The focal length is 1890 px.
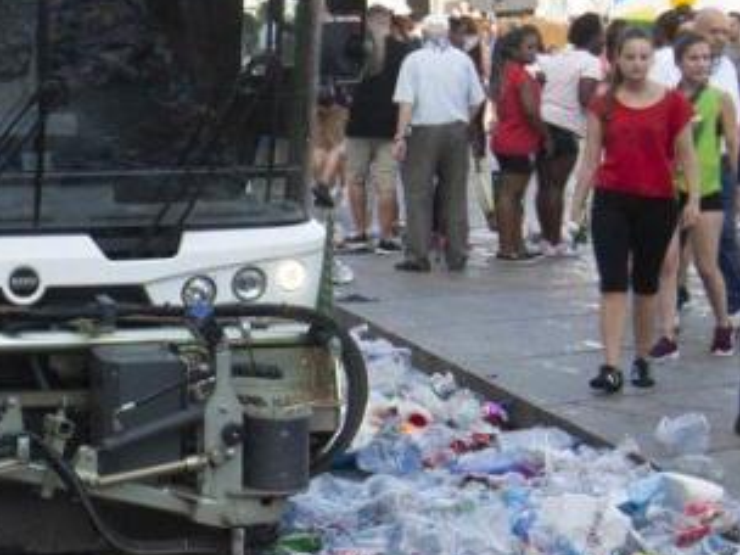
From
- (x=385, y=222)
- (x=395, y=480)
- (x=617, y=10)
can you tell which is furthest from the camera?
(x=617, y=10)

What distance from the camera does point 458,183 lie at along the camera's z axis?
44.7ft

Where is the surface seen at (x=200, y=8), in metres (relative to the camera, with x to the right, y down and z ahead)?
(-0.52, -0.83, 5.81)

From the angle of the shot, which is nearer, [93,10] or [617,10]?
[93,10]

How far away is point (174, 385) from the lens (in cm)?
527

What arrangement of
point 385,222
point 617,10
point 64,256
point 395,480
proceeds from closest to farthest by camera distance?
point 64,256, point 395,480, point 385,222, point 617,10

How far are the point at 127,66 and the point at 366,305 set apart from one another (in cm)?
649

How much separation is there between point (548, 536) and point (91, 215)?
209cm

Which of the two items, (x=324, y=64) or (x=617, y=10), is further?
(x=617, y=10)

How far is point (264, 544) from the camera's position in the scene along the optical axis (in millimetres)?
5823

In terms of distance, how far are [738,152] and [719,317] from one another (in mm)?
927

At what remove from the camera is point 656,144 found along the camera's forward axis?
8698 millimetres

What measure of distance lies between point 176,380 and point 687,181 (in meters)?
4.55

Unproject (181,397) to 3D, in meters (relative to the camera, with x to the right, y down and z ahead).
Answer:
(-0.53, 0.34, 5.29)

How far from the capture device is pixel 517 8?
39892 millimetres

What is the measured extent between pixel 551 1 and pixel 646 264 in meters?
40.6

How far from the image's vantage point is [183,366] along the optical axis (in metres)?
5.30

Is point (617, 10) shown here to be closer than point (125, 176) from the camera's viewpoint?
No

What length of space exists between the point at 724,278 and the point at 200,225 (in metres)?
6.01

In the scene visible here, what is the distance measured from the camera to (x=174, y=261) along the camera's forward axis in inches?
218

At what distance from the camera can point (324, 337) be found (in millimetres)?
5661

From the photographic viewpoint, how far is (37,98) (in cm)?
559

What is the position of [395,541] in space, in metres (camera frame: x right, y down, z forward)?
(0.09, 0.95, 6.85)
